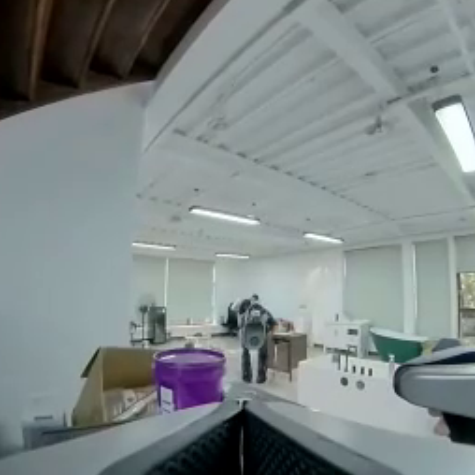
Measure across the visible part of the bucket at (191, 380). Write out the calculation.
True span ≈ 14.6 cm
Edges: (154, 380), (223, 380)
Apparent span = 223 - 154 = 69 px
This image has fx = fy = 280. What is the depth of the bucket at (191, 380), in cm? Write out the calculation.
Distance from the camera = focal length * true span / apparent span = 280 * 14.6 / 69 = 59.2 cm
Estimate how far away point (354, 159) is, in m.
2.85
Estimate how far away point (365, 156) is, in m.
2.73
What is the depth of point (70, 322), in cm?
130.1
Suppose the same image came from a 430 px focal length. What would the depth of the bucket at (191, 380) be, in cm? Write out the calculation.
Distance from the camera = focal length * true span / apparent span = 430 * 14.6 / 69 = 91.0 cm
